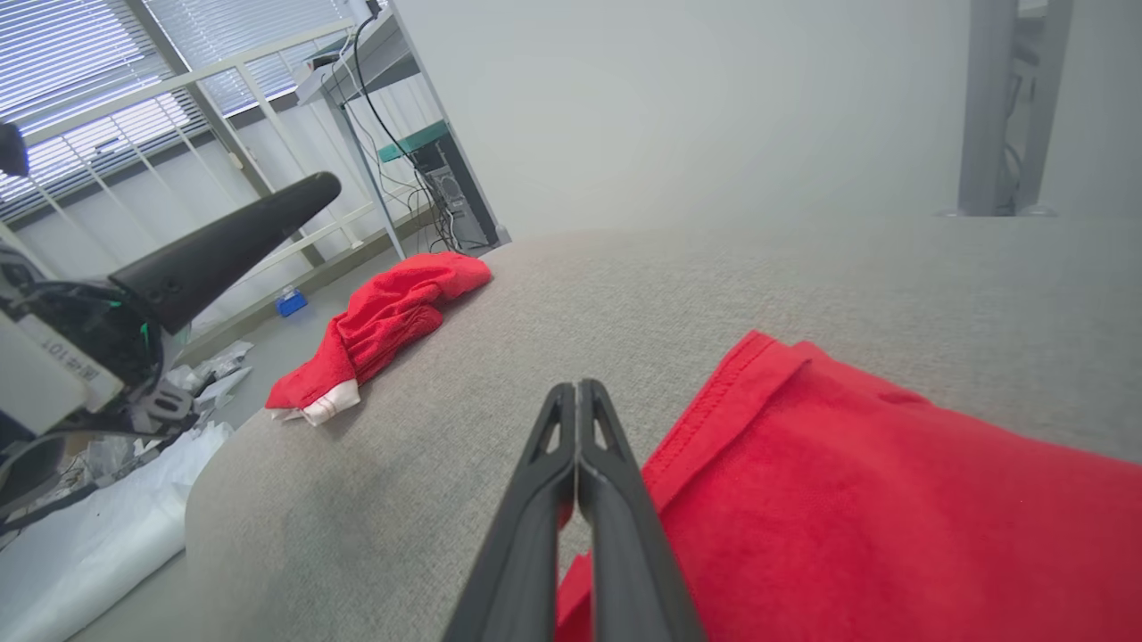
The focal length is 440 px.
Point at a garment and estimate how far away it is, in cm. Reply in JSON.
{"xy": [390, 317], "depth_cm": 37.6}
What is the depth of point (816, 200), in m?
0.595
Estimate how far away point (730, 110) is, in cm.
59.8
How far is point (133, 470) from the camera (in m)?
1.128
